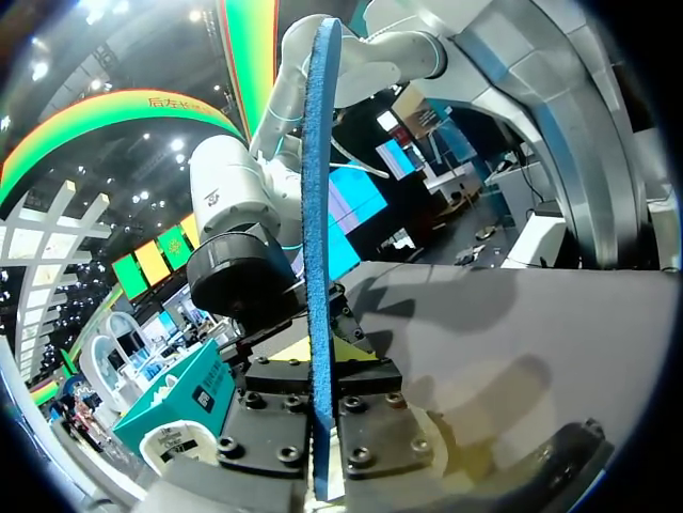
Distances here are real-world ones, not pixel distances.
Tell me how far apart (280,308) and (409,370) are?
0.644 ft

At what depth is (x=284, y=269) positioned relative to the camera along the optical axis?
17.9 centimetres

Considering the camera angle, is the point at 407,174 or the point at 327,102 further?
the point at 407,174

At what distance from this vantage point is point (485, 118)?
725 mm

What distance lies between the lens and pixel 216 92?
355.0 centimetres

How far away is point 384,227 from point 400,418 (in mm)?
2524

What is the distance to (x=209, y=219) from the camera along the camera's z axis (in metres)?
0.197

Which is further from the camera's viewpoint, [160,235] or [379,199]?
[160,235]

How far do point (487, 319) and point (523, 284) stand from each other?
0.076 meters

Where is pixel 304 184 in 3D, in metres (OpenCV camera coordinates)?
(-0.009, -0.022, 0.067)

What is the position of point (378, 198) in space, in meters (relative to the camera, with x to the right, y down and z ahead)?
(0.482, -0.625, 2.368)

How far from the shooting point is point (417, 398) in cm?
20.9

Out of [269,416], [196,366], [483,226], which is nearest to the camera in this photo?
[269,416]

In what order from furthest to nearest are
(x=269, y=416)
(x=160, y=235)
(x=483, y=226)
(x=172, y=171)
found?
(x=160, y=235), (x=172, y=171), (x=483, y=226), (x=269, y=416)

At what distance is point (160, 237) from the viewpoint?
15.380 ft

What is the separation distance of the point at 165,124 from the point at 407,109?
492.5 cm

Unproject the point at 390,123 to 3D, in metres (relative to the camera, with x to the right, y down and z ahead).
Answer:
(1.107, -2.607, 3.808)

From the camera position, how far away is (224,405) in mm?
405

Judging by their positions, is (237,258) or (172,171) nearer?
(237,258)

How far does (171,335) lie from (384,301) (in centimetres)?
587.7

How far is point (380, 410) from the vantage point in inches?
2.37

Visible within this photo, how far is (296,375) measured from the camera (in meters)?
0.074

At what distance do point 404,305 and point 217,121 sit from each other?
5.285 m
